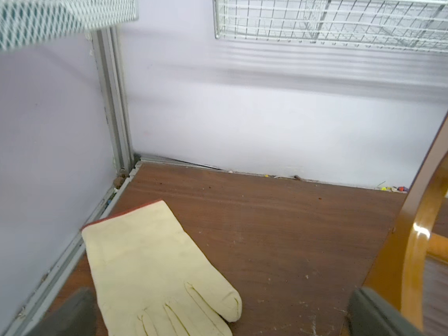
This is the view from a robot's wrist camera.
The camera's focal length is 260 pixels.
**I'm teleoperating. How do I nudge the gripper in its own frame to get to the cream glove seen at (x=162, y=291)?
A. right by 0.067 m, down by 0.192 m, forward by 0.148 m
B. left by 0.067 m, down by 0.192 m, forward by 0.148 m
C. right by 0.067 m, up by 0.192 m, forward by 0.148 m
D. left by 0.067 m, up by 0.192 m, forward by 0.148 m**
B

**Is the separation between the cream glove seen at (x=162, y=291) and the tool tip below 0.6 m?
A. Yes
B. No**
A

